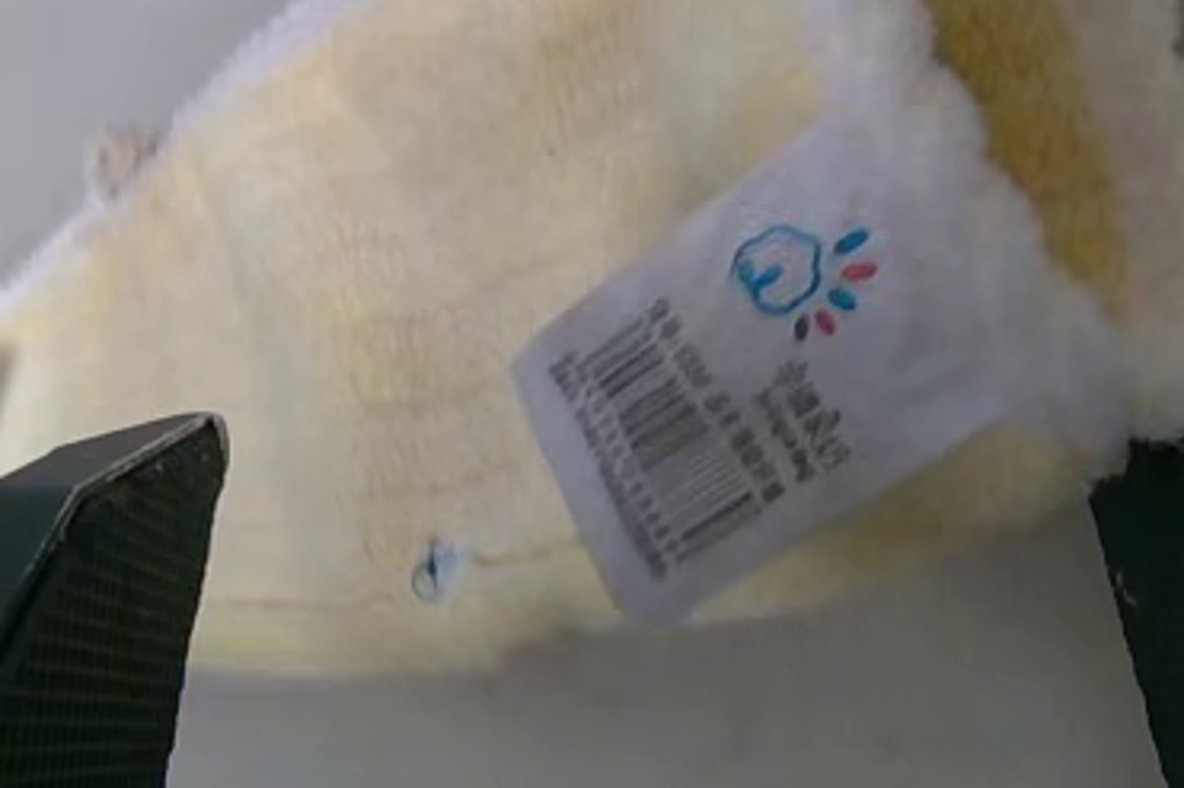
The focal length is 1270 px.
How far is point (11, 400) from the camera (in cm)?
27.7
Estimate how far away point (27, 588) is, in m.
0.067
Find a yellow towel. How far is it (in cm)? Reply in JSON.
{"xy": [397, 164], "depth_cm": 14.9}
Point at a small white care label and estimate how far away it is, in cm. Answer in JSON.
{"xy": [767, 371], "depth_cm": 9.5}
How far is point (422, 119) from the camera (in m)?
0.145
